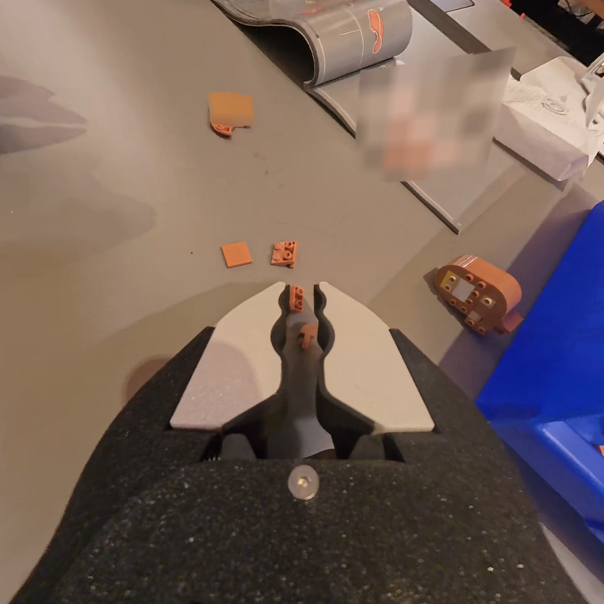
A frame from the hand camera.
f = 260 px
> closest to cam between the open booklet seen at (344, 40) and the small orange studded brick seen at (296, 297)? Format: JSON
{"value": "small orange studded brick"}
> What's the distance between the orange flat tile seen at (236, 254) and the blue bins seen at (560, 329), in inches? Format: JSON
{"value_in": 8}
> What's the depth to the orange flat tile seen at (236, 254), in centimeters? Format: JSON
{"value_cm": 17}
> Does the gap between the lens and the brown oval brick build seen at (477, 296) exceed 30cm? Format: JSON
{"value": false}
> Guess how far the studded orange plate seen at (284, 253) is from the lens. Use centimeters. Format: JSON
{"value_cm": 17}
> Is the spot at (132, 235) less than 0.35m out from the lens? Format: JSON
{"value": true}
